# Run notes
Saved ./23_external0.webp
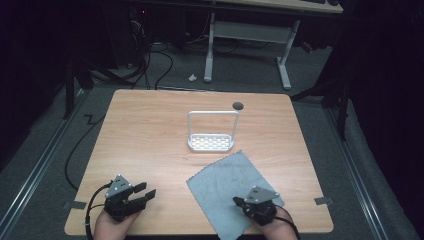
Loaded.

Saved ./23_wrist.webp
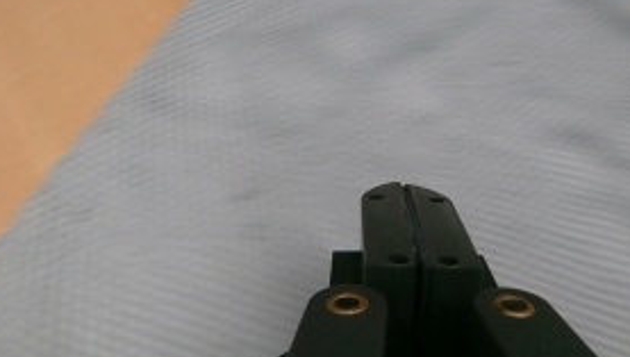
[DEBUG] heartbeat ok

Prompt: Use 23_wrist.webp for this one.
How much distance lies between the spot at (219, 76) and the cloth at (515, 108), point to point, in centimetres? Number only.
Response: 10.9

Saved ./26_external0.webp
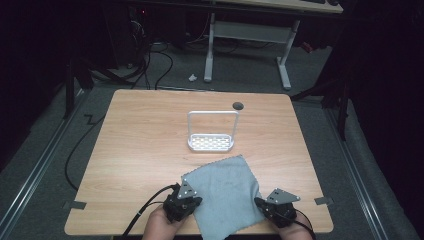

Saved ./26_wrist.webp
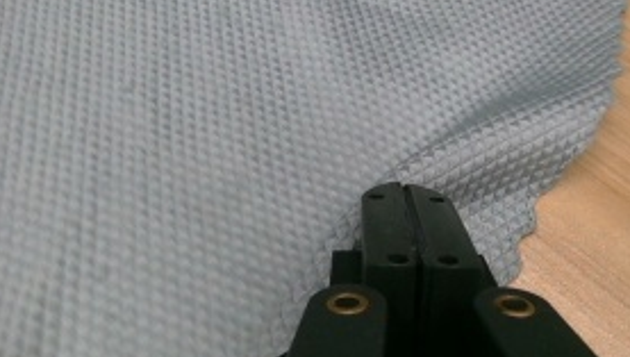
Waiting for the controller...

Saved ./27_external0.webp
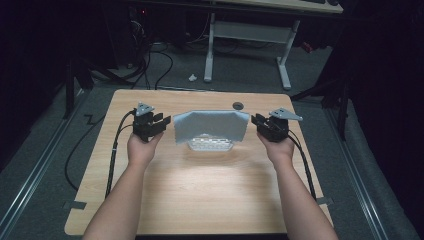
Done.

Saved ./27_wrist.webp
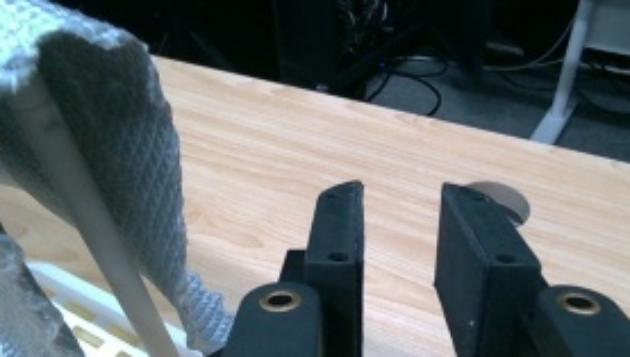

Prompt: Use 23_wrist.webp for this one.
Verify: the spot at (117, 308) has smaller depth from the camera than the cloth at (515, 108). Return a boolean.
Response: True

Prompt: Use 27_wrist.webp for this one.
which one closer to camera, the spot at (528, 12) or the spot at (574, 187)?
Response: spot at (574, 187)

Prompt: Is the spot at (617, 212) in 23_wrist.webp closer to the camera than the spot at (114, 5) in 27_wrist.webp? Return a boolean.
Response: True

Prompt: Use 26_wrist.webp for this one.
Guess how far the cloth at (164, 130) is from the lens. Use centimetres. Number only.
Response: 12.2

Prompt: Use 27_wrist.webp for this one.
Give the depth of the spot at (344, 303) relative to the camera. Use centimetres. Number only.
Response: 7.6

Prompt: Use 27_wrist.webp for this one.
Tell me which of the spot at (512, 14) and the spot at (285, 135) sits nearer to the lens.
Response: spot at (285, 135)

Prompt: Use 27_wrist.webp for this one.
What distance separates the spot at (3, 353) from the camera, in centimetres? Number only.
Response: 22.7

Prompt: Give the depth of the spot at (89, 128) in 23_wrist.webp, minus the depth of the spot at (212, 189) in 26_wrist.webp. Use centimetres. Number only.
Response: 7.4

